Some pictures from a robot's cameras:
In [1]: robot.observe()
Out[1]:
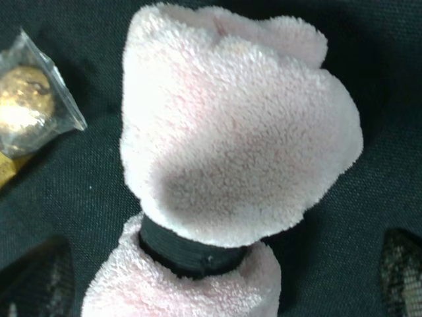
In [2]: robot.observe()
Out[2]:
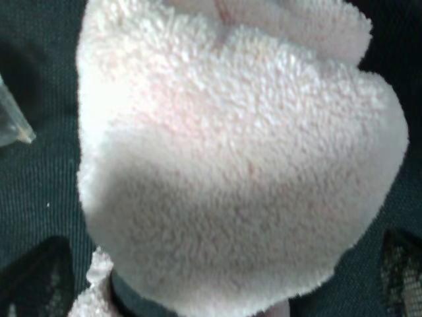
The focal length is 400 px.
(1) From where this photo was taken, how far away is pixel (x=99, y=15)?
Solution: 3.7in.
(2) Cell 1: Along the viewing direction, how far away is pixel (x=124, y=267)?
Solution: 7.1in.
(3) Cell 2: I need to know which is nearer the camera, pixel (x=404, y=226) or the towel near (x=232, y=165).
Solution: The towel near (x=232, y=165).
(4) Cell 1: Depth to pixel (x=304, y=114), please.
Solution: 5.6in.
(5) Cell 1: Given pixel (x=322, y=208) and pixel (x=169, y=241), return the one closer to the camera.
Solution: Pixel (x=169, y=241).
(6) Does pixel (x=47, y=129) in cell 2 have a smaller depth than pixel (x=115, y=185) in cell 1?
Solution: Yes.
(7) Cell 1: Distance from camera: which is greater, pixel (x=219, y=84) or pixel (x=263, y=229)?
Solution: Pixel (x=263, y=229).
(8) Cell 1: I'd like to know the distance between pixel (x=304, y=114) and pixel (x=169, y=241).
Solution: 3.1in.
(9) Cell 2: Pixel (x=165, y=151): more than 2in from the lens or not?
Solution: Yes.
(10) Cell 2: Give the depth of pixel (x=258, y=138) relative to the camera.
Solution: 3.4in.
